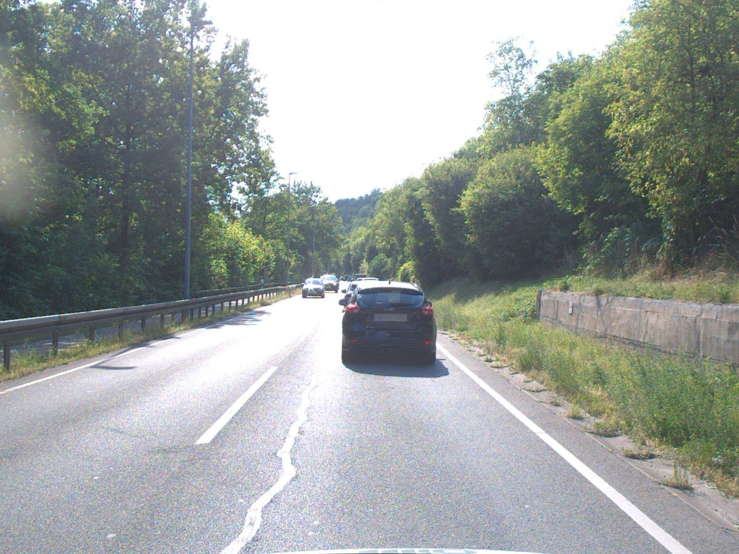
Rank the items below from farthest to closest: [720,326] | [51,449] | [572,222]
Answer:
1. [572,222]
2. [720,326]
3. [51,449]

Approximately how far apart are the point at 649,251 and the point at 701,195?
297 cm

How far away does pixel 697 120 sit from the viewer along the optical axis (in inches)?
570

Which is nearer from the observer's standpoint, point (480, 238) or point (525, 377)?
point (525, 377)

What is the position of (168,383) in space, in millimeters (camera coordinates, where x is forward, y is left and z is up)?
(10710, 2876, -1456)

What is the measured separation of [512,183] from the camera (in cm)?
3087

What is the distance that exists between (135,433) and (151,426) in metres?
0.36

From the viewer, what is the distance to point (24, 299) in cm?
2036

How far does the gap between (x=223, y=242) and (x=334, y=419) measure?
42.0m

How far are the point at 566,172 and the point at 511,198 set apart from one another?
18.6ft

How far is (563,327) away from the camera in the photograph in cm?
1781

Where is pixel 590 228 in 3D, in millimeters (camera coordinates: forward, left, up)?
(24990, -7420, 1556)

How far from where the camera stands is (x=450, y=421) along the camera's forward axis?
318 inches

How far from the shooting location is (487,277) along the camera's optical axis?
1630 inches

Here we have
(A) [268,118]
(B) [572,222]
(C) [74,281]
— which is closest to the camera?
(C) [74,281]

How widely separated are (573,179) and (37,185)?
51.7 ft

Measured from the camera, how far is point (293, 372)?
12042 mm

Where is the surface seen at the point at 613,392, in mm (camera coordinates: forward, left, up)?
(8939, -2929, -1321)

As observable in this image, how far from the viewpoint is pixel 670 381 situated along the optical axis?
7.56 meters

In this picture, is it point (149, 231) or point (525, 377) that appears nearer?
point (525, 377)

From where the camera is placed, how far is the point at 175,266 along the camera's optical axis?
4071 cm

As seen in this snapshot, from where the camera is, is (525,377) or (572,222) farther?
(572,222)

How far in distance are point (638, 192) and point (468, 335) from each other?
6199 mm
